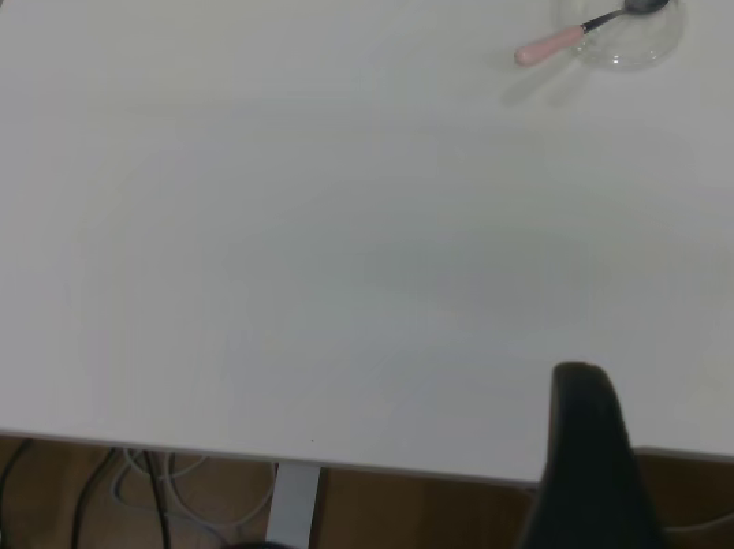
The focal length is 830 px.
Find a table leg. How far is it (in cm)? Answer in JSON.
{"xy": [294, 510], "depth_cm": 145.9}
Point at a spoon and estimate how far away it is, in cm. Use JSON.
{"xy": [588, 27], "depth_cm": 57.8}
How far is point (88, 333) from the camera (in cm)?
49.1
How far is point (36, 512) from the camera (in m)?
1.482
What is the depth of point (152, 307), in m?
0.497
